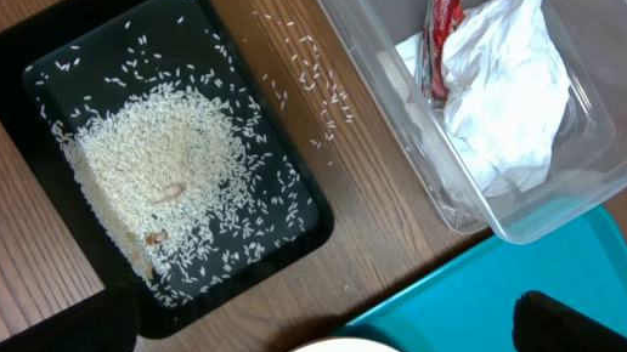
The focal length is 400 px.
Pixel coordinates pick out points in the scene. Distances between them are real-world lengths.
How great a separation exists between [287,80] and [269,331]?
228 millimetres

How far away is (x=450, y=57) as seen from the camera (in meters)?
0.329

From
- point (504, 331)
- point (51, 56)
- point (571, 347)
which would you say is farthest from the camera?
point (504, 331)

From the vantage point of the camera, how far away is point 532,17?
1.035 ft

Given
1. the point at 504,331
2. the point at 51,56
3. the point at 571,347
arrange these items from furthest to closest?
the point at 504,331
the point at 51,56
the point at 571,347

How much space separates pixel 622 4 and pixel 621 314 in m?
0.294

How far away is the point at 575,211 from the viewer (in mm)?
266

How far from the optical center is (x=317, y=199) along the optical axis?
0.359m

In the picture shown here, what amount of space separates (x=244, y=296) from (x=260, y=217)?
0.238ft

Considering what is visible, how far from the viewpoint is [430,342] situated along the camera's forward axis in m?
0.369

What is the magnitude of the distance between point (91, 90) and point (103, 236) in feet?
0.414

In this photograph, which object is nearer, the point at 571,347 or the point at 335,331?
the point at 571,347

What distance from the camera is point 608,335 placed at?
68 mm

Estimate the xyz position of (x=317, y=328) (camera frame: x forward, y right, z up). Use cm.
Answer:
(36.4, 0.4, -14.0)

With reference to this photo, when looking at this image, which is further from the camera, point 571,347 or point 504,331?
point 504,331

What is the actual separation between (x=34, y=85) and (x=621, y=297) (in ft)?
1.907

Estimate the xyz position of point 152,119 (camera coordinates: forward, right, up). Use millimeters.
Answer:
(348, -140, 49)

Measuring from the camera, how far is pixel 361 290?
0.365 m

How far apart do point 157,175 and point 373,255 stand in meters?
0.206

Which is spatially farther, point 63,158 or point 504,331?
point 504,331

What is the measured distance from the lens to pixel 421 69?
1.146ft

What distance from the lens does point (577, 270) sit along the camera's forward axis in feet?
1.232

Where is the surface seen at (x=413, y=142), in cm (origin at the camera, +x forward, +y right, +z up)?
(35.9, 9.2, 3.1)
